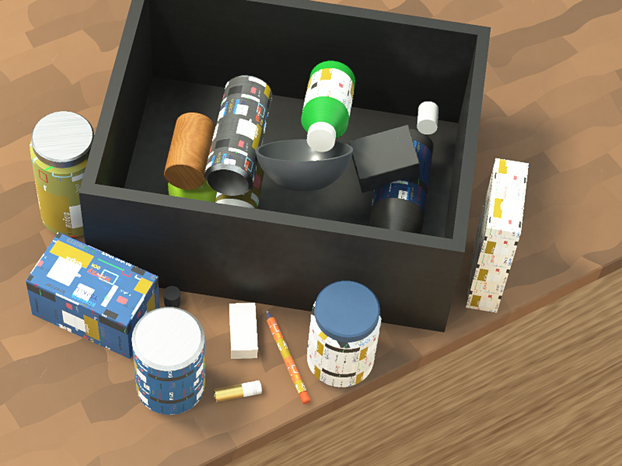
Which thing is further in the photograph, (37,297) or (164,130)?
(164,130)

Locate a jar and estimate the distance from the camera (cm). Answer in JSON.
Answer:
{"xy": [61, 168], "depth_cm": 172.2}

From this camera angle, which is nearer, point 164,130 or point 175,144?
point 175,144

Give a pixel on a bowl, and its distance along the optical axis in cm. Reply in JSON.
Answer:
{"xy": [302, 170], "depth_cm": 169.1}

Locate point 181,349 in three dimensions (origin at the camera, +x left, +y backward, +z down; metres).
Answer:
(0.131, -1.644, 0.119)

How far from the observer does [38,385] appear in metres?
1.74

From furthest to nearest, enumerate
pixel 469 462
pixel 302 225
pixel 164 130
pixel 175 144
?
pixel 469 462 > pixel 164 130 > pixel 175 144 > pixel 302 225

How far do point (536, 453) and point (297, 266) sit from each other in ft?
3.65

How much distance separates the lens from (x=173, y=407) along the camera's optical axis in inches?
67.18

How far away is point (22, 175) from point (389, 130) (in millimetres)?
433

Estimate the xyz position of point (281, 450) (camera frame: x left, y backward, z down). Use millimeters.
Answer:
(50, -2688, 361)

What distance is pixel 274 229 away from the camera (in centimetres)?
167.0

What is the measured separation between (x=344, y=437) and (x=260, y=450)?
141 millimetres

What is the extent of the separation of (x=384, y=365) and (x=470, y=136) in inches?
10.50

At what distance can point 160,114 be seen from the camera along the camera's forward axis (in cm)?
193.1

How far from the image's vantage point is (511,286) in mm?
1832

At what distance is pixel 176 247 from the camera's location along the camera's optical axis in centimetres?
173.0

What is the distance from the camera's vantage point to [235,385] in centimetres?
173.4

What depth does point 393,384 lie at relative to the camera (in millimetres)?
2765
